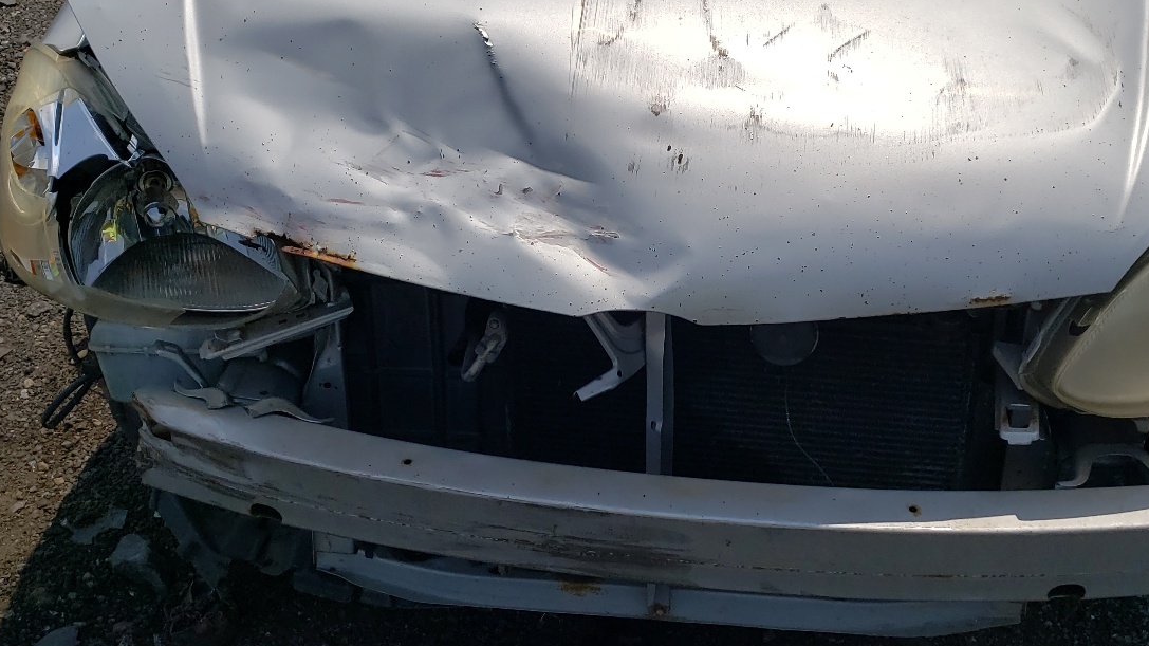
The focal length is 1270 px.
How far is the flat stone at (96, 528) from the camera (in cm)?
203.9
